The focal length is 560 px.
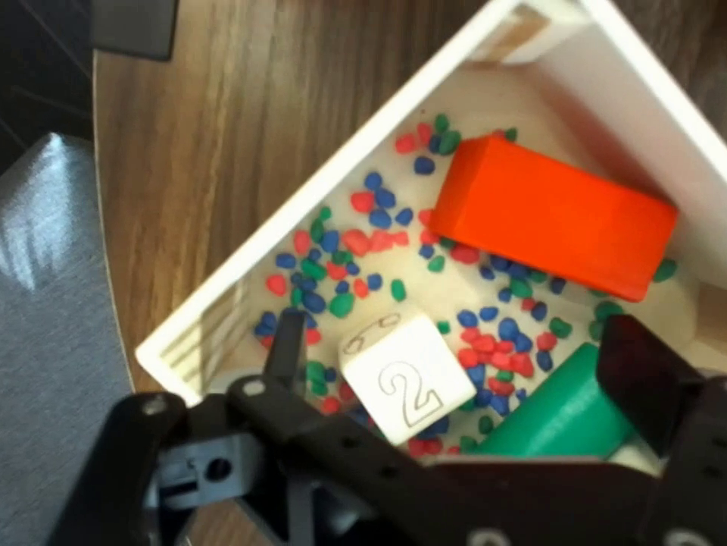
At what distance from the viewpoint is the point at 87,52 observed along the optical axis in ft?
3.787

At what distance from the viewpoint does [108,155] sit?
0.602 feet

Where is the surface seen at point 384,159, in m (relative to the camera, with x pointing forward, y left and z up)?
(0.183, -0.007, 0.037)

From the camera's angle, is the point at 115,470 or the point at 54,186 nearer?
the point at 115,470

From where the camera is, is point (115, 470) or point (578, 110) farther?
point (578, 110)

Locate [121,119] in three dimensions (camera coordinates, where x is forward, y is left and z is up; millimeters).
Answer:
(181, 80, 51)

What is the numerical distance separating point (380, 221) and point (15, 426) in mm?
913

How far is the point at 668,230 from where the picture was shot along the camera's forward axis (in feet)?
0.526

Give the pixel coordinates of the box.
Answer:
(325, 186)

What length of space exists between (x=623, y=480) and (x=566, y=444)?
8.9 cm

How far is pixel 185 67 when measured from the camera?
7.04 inches

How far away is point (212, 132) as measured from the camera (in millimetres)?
183

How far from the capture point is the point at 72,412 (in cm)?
85.9

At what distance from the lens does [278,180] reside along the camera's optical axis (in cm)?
18.6

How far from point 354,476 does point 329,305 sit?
111mm

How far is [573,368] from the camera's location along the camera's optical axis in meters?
0.183

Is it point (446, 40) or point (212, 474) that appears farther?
point (446, 40)

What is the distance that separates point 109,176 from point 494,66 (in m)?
0.131
